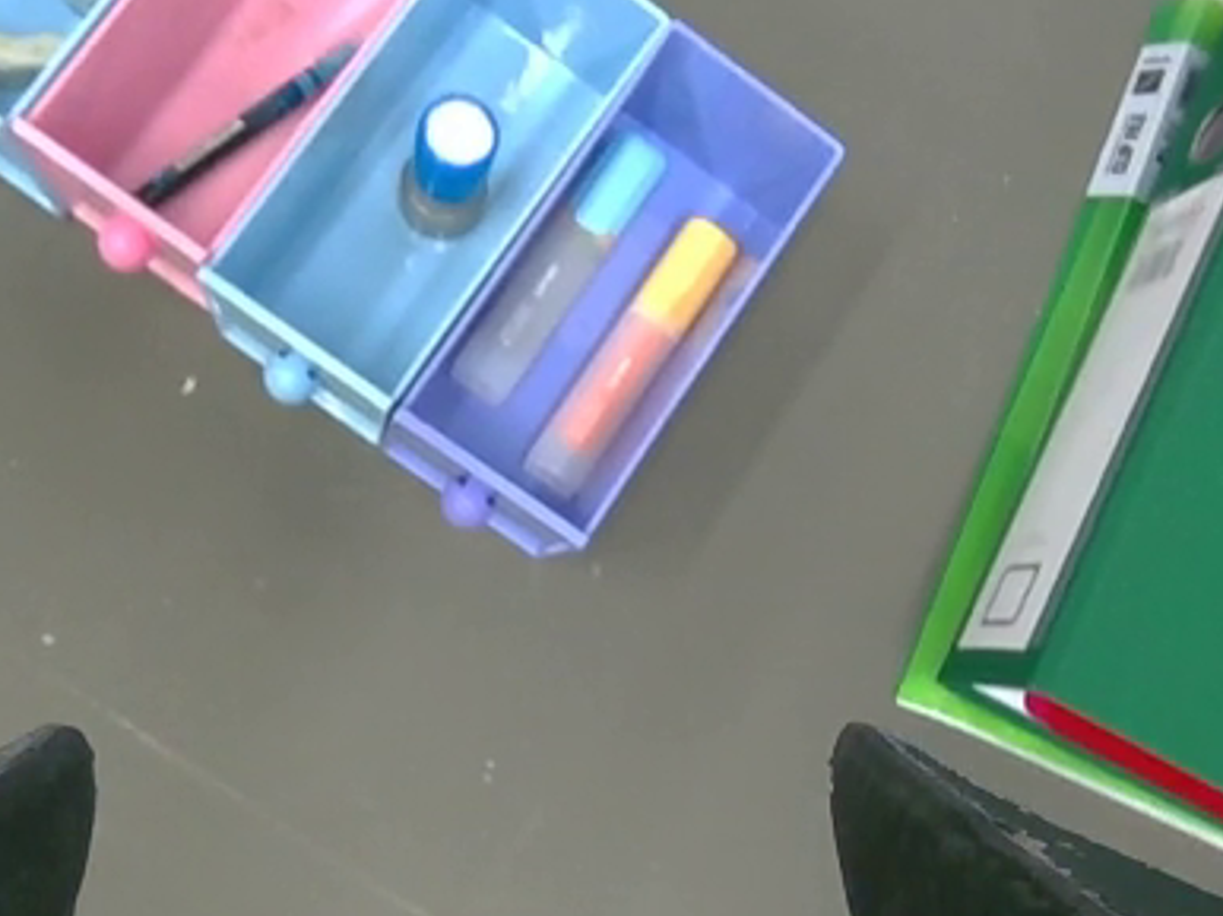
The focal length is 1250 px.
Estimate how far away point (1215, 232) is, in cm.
42.7
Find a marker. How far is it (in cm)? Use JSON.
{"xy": [261, 109], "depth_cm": 46.0}
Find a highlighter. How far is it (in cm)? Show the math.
Location: (676, 290)
Endpoints: (545, 482), (719, 229)
Apparent size = sqrt((719 - 545)^2 + (482 - 229)^2) = 307 px
Actual size: about 11.6 cm
Depth = focal length * actual size / apparent size = 1250 * 11.6 / 307 = 47.2 cm
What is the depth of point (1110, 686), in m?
0.406
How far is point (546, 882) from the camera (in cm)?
46.9
